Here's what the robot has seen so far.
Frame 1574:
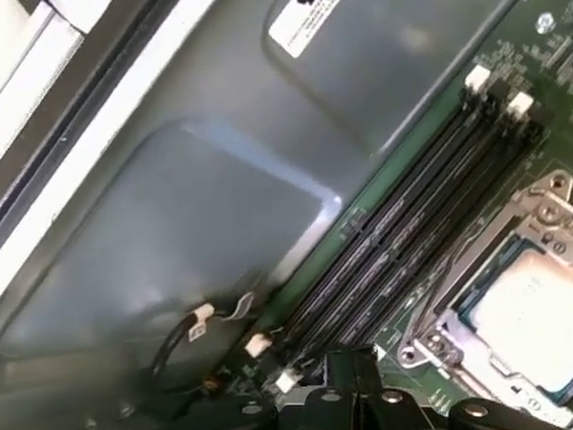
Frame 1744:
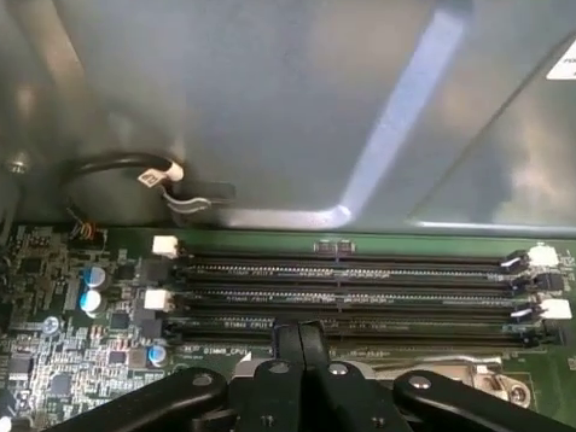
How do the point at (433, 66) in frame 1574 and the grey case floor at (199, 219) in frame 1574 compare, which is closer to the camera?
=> Closer: the grey case floor at (199, 219) in frame 1574
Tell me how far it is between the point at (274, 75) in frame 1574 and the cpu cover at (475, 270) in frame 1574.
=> Just about 11.9 centimetres.
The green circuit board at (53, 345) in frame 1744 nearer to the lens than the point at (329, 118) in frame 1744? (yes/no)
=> No.
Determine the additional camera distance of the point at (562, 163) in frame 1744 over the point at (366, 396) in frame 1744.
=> Approximately 5.0 centimetres.
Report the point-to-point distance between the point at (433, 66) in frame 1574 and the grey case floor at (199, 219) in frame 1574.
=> I get 11.4 centimetres.
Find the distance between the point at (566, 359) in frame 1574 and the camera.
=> About 17.5 centimetres from the camera.
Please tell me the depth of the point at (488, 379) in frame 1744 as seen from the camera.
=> Approximately 18.8 centimetres.
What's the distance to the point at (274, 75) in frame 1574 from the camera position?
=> That's 12.8 centimetres.
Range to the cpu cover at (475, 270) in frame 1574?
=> 19.5 centimetres.
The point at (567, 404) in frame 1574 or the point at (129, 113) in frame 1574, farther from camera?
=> The point at (567, 404) in frame 1574, by depth.
